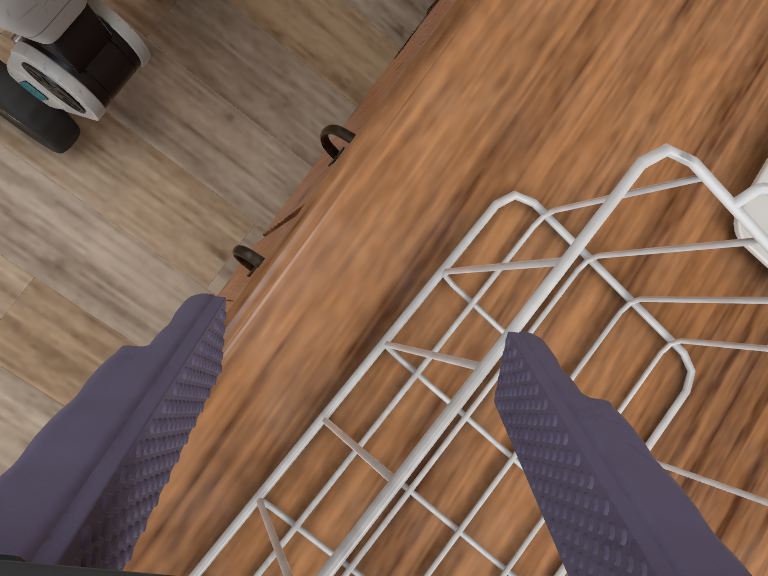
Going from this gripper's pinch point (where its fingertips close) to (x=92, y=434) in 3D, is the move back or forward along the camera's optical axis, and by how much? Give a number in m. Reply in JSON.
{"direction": "back", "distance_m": 0.090}

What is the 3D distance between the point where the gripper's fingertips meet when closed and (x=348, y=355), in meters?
0.225

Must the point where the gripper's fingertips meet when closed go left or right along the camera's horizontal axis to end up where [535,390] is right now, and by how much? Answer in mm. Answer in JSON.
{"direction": "right", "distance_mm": 44}

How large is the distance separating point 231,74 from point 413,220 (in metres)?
0.984

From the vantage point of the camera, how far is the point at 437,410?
0.447 metres

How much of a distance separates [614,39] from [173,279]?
97.3 centimetres

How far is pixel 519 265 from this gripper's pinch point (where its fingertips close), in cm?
15.3

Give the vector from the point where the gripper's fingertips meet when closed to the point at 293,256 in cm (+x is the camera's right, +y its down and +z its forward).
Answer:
(-5.0, -3.8, 21.4)

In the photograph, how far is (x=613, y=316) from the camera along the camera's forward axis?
1.583 ft

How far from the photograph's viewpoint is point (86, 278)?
122.8cm

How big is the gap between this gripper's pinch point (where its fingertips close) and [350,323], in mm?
224

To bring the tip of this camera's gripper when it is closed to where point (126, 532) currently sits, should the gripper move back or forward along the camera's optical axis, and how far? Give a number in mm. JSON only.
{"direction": "back", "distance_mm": 90}

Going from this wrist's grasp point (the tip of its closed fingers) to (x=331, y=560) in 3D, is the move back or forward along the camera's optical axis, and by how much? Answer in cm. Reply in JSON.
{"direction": "forward", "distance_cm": 6.1}

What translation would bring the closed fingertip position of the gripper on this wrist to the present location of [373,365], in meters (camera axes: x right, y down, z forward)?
(-0.001, 0.030, 0.228)

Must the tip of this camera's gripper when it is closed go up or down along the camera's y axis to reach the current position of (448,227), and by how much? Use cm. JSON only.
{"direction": "up", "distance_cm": 5.9}

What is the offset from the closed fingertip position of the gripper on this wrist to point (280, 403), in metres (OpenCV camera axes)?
(-0.057, 0.052, 0.211)

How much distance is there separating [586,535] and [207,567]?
0.327 meters

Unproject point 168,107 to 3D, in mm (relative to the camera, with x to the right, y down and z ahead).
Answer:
(-400, -335, 1271)

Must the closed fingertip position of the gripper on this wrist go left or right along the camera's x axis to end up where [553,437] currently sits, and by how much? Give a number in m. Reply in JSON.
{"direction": "right", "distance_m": 0.044}

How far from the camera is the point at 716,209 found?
51.2cm
